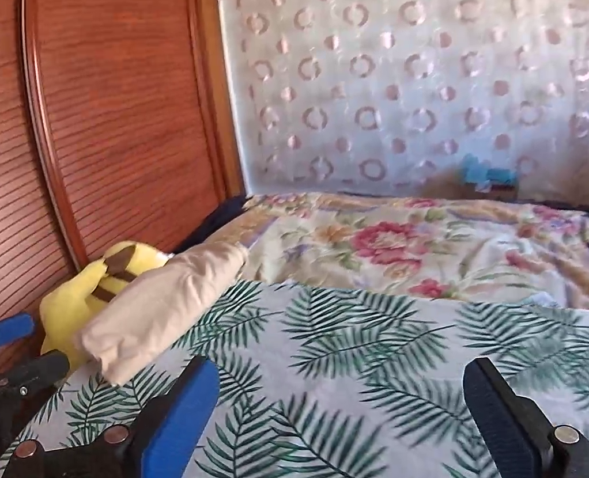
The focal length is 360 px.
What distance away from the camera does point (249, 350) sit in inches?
14.48

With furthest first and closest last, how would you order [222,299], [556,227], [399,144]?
[399,144] → [556,227] → [222,299]

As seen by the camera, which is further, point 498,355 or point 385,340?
point 385,340

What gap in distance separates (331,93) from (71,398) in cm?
196.4

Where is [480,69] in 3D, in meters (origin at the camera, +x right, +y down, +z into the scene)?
(0.930, -0.917, 1.557)

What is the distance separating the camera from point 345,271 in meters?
0.941

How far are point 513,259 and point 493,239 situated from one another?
5.01 inches

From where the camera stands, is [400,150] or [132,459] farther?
[400,150]

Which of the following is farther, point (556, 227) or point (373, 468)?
point (556, 227)

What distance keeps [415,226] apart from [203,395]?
112.1 centimetres

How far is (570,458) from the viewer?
52 millimetres

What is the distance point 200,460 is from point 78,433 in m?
0.153

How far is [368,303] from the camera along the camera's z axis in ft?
1.325

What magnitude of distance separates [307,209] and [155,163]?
0.587 meters

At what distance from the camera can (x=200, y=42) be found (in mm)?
1186

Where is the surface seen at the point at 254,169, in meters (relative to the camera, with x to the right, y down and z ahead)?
(-0.271, -0.466, 2.373)

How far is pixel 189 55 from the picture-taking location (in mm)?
1157

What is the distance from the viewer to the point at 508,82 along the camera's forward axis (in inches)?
59.66

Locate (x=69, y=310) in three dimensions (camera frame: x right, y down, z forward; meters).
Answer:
(-0.419, 0.119, 0.563)

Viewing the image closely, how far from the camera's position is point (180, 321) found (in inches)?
16.67

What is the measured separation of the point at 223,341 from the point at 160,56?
103.7 cm

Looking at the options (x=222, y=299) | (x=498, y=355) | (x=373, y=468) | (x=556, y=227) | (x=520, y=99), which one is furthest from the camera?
(x=520, y=99)

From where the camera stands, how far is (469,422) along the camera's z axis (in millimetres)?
235
